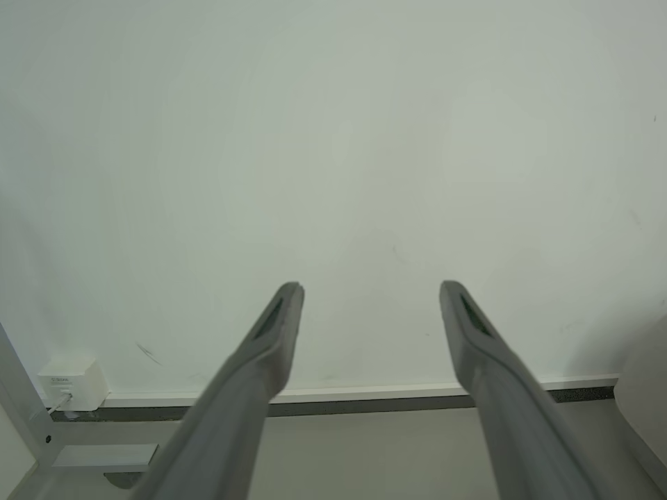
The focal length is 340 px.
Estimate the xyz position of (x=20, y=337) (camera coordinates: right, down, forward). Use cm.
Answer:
(-59.7, 16.8, 66.6)

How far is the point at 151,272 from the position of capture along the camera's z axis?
61.0 cm

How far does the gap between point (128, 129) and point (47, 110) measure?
119mm

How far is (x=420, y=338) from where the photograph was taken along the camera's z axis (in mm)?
653

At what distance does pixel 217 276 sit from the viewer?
0.61m

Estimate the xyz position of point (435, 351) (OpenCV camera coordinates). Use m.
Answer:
(0.208, 0.207, 0.666)

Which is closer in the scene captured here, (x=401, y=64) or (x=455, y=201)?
(x=401, y=64)

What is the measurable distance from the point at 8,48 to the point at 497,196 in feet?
2.47

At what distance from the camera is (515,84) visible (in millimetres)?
485

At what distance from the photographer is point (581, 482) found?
0.05 m

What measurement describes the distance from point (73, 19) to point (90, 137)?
0.508 feet

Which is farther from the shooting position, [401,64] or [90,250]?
[90,250]

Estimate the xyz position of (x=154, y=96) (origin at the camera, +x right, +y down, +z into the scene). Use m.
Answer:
(-0.254, -0.219, 0.509)

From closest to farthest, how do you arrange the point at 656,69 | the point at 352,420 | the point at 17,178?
the point at 656,69 < the point at 17,178 < the point at 352,420

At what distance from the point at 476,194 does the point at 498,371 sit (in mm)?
531

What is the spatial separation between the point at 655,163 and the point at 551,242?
0.21 m

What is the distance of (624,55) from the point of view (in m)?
0.46

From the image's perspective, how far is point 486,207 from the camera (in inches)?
21.81

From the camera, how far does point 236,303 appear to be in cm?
62.9

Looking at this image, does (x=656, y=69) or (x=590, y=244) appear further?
(x=590, y=244)

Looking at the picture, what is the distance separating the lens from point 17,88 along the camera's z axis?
0.51m

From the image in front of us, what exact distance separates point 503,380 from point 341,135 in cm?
49.6

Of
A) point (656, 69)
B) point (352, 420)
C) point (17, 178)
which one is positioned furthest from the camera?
point (352, 420)
